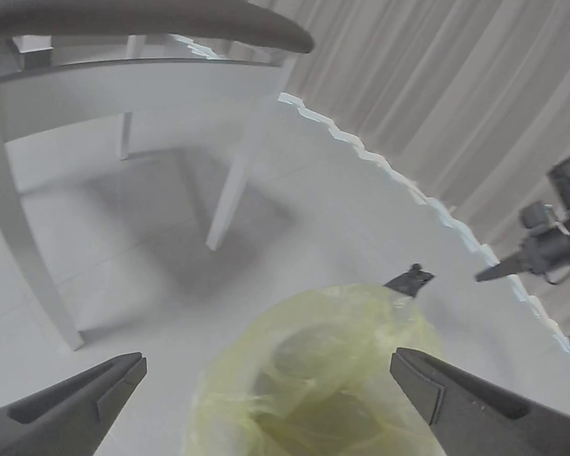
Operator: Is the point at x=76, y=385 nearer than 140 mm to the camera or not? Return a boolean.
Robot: true
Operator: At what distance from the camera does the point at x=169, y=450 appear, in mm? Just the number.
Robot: 293
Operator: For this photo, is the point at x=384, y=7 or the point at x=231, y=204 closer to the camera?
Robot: point at x=231, y=204
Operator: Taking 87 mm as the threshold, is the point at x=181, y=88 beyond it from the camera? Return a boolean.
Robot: true
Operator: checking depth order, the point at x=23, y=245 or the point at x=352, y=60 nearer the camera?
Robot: point at x=23, y=245
